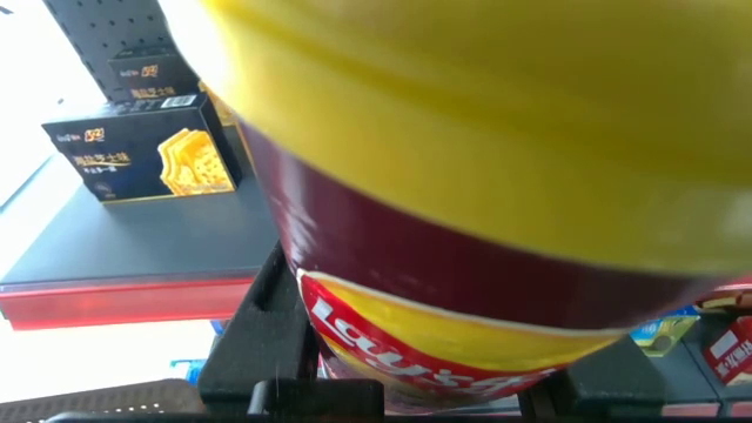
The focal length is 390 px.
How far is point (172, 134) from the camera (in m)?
0.368
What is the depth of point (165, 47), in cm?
45.1
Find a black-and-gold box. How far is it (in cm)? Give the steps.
Pixel: (147, 147)
Edge pixels: (67, 159), (227, 140)
Apparent size = √((227 − 67)² + (159 − 140)²) = 161 px
True size ≈ 15.6 cm
Distance from the camera = focal length × true size ÷ apparent size = 390 × 15.6 ÷ 161 = 37.8 cm
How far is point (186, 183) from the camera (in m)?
0.410
